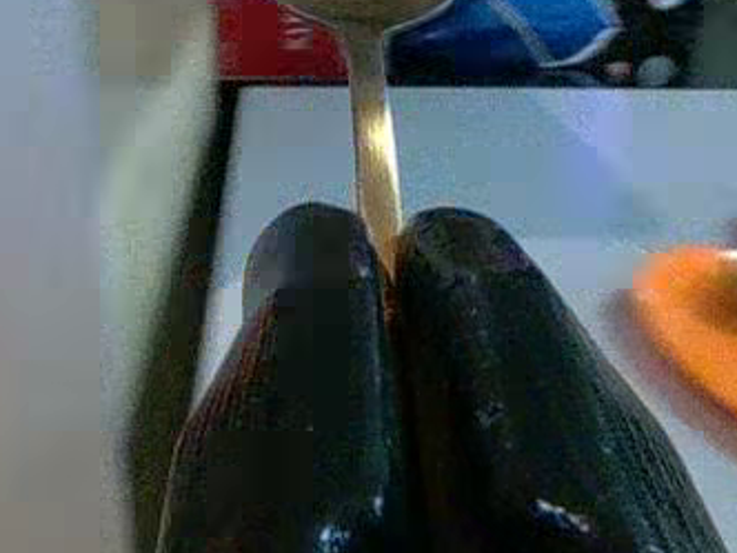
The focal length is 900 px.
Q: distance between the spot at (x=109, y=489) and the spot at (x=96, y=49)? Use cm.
20.8 cm
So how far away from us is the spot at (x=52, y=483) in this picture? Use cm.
42.9 cm
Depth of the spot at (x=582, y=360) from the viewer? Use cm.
7.0 cm
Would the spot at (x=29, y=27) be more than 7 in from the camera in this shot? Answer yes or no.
Yes
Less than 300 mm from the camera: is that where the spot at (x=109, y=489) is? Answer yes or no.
No
